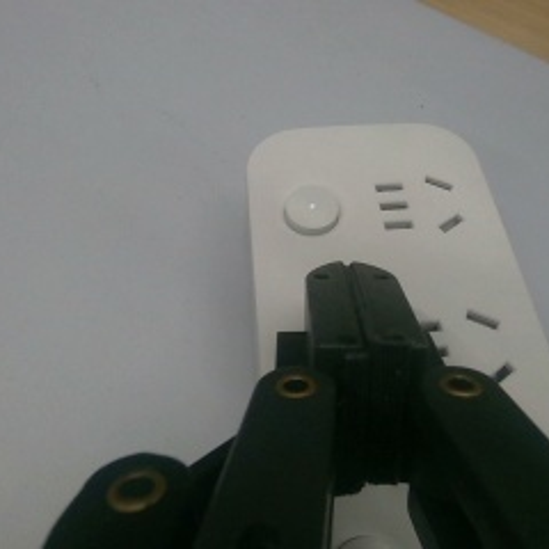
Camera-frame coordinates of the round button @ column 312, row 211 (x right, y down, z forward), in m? (0.005, -0.016, 0.125)
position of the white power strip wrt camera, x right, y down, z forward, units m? (0.021, -0.022, 0.130)
